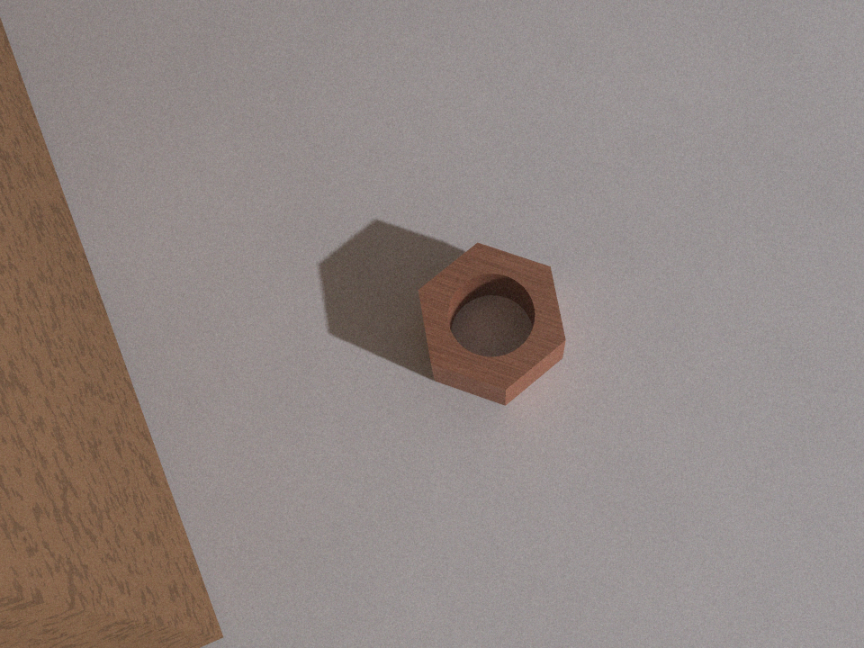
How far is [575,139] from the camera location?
32.5cm

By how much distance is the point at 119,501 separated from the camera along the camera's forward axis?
0.812 feet

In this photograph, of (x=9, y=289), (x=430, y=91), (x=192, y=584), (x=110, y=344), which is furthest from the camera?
(x=430, y=91)

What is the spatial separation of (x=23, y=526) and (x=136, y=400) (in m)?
0.126

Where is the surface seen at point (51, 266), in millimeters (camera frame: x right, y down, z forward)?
(-84, -13, 276)

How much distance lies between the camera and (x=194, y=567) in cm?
29.4

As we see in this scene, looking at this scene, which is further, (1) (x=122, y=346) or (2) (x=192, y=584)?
(1) (x=122, y=346)

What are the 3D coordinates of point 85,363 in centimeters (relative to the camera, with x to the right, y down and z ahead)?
(-7.5, 0.8, 26.9)

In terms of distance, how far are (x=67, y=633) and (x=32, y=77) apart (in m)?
0.183

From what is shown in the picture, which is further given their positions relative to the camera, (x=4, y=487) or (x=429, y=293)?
(x=429, y=293)

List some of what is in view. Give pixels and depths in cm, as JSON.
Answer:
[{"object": "nut", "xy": [502, 282], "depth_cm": 30.3}]

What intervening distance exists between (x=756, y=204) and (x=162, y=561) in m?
0.169

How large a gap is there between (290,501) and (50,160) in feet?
0.367

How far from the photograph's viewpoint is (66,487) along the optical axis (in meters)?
0.214

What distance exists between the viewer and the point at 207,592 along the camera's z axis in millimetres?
296

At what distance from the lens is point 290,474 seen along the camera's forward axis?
0.304 meters

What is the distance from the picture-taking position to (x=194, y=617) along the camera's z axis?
0.891 ft

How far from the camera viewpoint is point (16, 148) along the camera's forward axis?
0.959 feet
